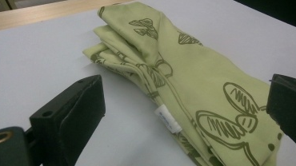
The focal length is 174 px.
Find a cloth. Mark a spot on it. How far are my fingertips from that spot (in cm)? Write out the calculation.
Where the fingertips would meet: at (182, 81), depth ≈ 11.4 cm
Cloth: at (189, 73), depth ≈ 19.0 cm
Forward = object depth - fingertip depth = 19.0 - 11.4 = 7.6 cm
Right of the fingertips ≈ 1.5 cm
Down from the fingertips ≈ -0.4 cm
Straight-line distance = sqrt(forward^2 + right^2 + down^2) = sqrt(7.6^2 + 1.5^2 + (-0.4)^2) = 7.8 cm
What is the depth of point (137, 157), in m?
0.143
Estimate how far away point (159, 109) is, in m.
0.150
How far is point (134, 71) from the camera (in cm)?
16.0
